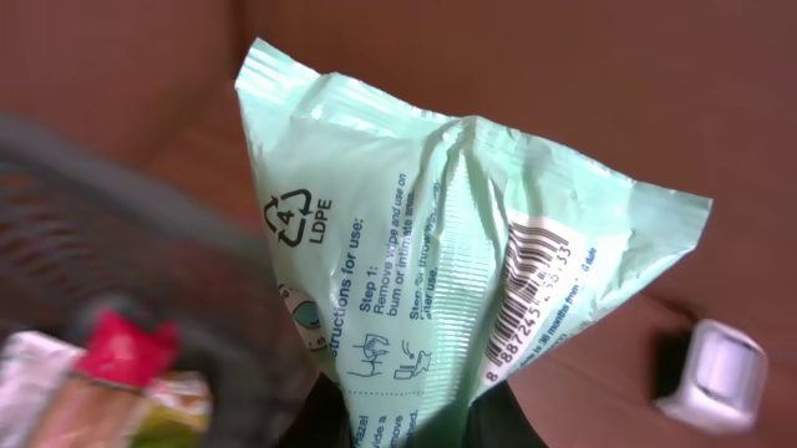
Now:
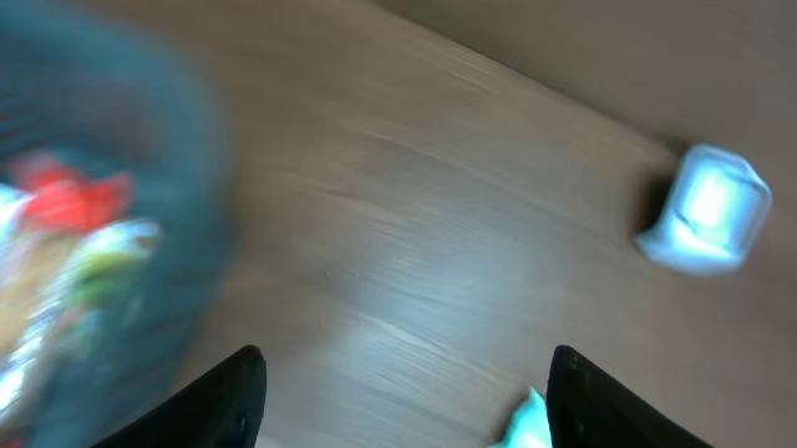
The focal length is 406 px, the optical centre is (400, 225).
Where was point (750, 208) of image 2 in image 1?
[759, 380]
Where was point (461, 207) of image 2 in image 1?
hidden
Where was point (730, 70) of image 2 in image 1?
[724, 258]
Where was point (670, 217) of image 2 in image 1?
[690, 386]
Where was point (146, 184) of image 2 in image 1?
[201, 338]
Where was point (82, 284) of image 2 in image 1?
out of view
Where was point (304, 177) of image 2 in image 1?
hidden
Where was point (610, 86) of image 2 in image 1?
hidden
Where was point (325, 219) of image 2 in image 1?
hidden
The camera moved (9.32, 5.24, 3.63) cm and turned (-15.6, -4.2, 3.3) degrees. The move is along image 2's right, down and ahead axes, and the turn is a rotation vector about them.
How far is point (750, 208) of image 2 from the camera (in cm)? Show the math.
In image 1: (759, 380)
Lens distortion: small
Corrected for the turn = (759, 380) rotated by (15.6, 4.2, -3.3) degrees = (797, 248)
Disparity in x = 797 - 750 = 47 px
Pixels from centre = 797 - 400 = 397 px
Depth = (focal length · move right - pixels from centre · move ahead) / disparity = (406 · 9.32 - 397 · 3.63) / 47 = (3783.92 - 1441.11) / 47 = 2342.81 / 47 = 49.8 cm
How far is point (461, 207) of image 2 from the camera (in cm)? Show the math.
In image 1: hidden, so can't triangulate
Depth by eye ≈ 51.3 cm
